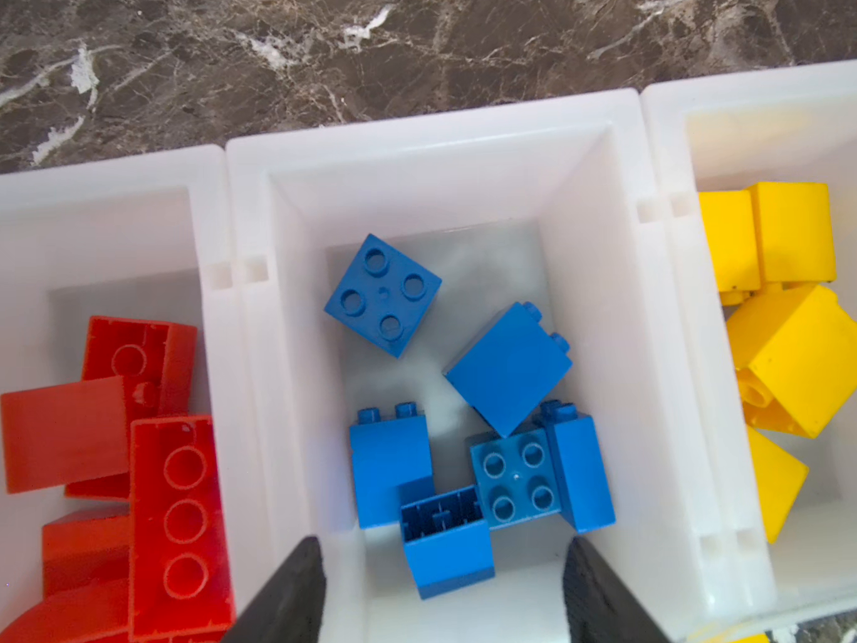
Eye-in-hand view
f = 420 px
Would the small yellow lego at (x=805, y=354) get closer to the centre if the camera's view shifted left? no
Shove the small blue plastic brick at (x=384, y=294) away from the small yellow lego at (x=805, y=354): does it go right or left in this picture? left
